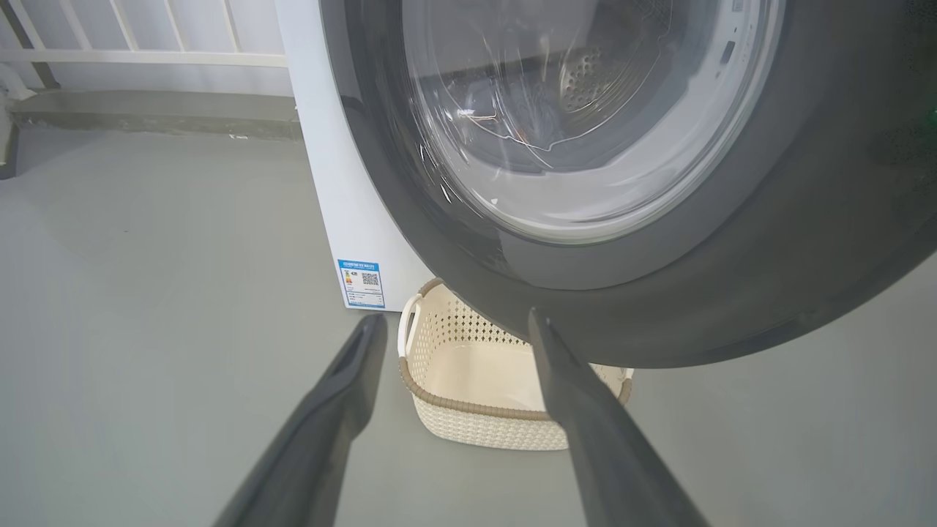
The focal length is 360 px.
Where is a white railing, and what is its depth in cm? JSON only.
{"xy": [132, 55], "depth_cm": 103.2}
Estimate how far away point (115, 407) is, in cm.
48.8
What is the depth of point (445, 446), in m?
0.477
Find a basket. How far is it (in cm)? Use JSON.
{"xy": [466, 361], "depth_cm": 58.1}
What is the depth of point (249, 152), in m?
1.116
